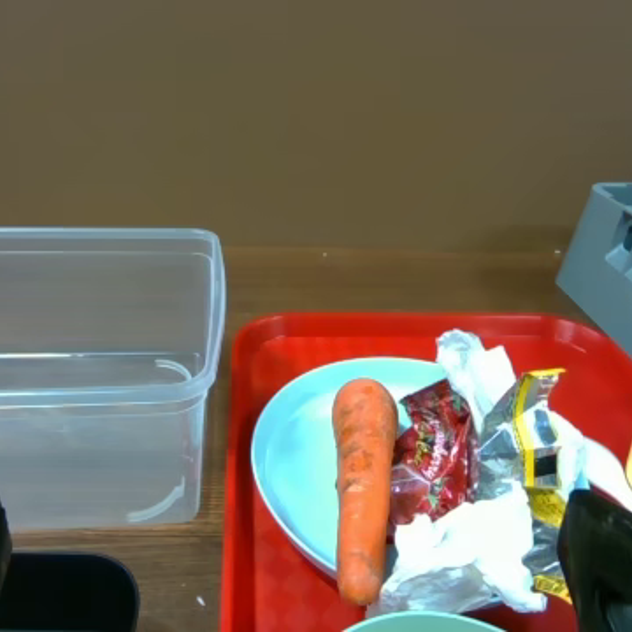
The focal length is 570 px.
**Relative to the gripper, how far over to the left or right is the white tissue near (460,571) in cm?**
right: 7.2

**From the fingertips, how far forward (along the gripper axis) is the red serving tray near (278,590) in cm? Digits only.**
11.4

**Tell me how much farther the gripper must advance to line up with the white tissue near (460,571). (Unit: cm) Digits only.**
9.3

**Give the vertical distance between the gripper's pointing direction and the red serving tray near (278,590) in the hand-mounted camera view. (Unit: cm)**
down: 16.2

**Left/right offset of the red serving tray near (278,590) with respect to the end effector in cm?**
left: 0.4

